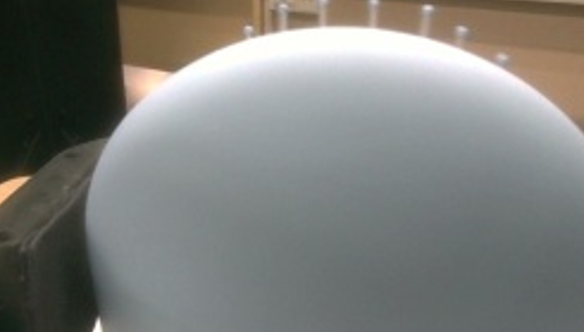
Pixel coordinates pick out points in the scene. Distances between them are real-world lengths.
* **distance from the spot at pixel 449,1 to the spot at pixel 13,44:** 3.9 ft
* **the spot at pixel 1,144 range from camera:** 4.3 ft
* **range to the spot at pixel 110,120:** 4.4 ft
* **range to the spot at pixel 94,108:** 4.4 ft
